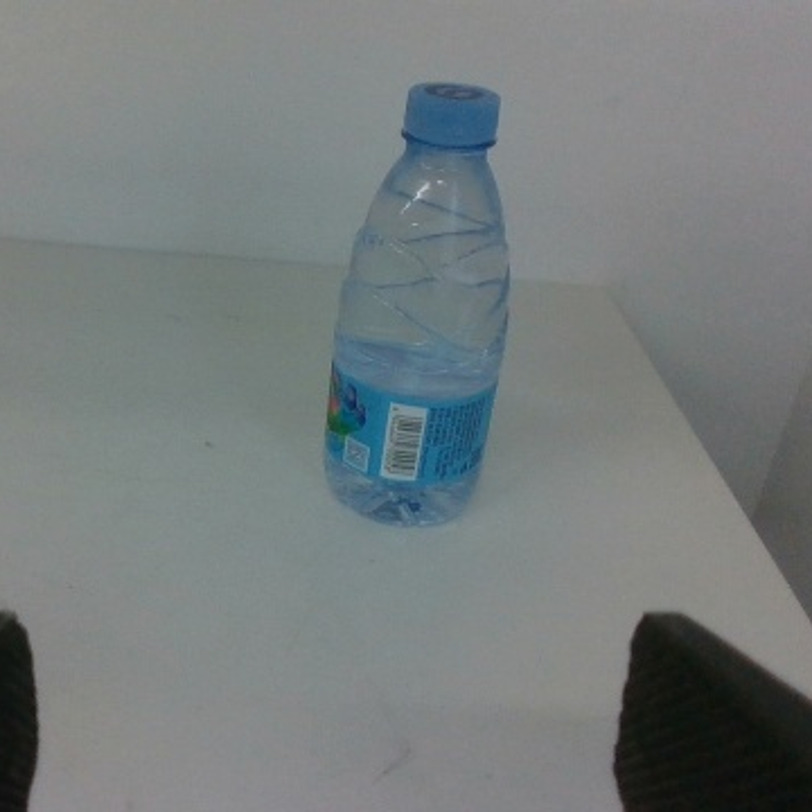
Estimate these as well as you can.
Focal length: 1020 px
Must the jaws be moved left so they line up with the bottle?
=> No
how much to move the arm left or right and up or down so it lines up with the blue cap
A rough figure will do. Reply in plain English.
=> For a straight-on approach to the blue cap, shift the end effector 5 cm right and 4 cm up.
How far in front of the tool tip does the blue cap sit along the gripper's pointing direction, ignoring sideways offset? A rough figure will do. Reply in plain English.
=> Along the gripper's pointing direction, the blue cap lies ahead of the fingertips by 26 cm.
